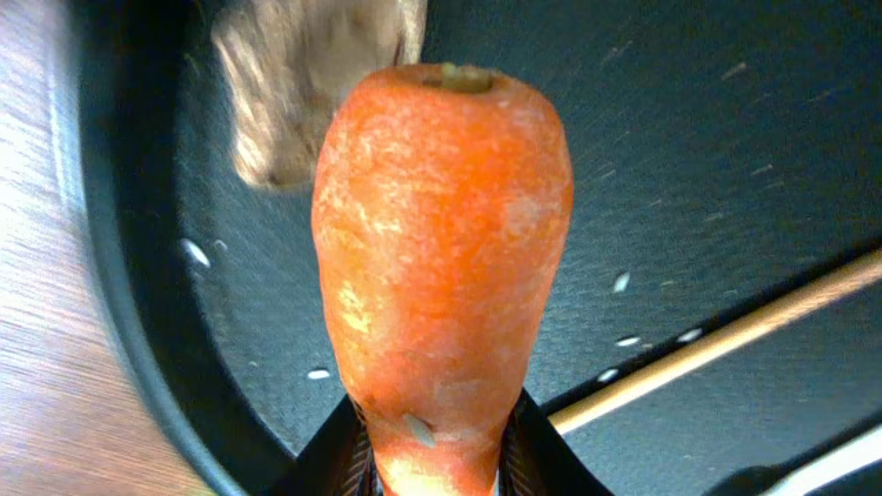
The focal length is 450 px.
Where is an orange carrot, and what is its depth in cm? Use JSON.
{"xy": [443, 200], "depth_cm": 5.6}
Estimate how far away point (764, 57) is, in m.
0.118
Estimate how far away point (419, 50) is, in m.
0.107
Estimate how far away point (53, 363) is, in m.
0.137
